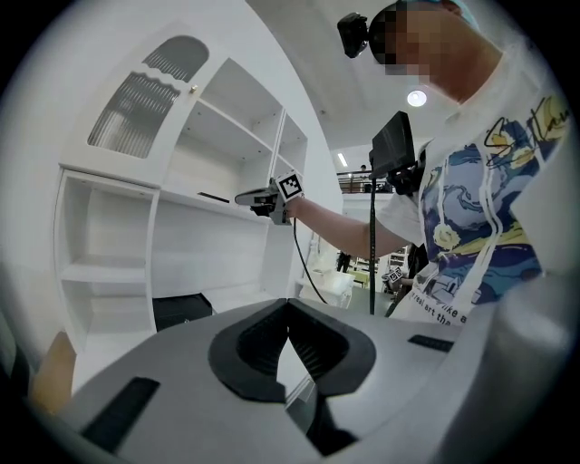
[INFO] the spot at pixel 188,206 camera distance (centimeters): 53.8
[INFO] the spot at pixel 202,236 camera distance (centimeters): 60.5
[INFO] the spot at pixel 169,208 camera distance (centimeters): 46.8
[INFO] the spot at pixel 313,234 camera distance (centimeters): 151.6
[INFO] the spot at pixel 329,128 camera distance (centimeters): 377.4
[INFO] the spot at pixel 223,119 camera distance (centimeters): 38.8
